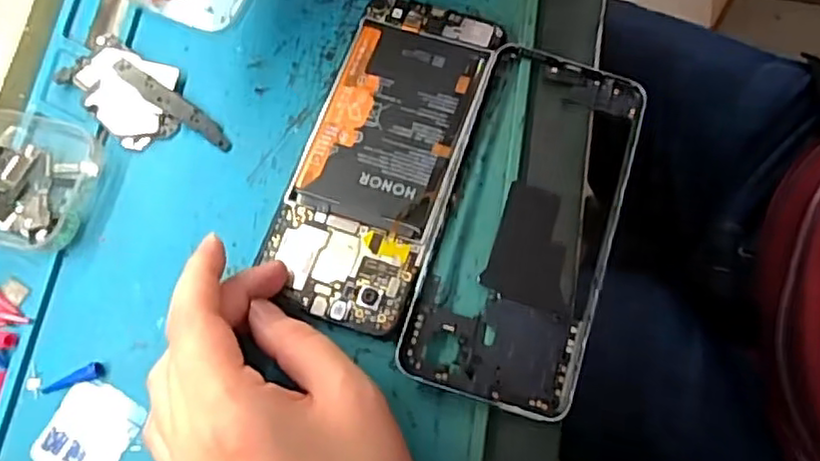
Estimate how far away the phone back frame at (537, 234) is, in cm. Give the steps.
Opposite edges: (581, 64), (475, 400)
Physical size ≈ 16.2 cm
Size in the image = √((581 - 475)² + (400 - 64)²) = 352 px
Focal length ≈ 660 px
Depth = focal length · physical size / size in the image = 660 · 16.2 / 352 = 30.4 cm
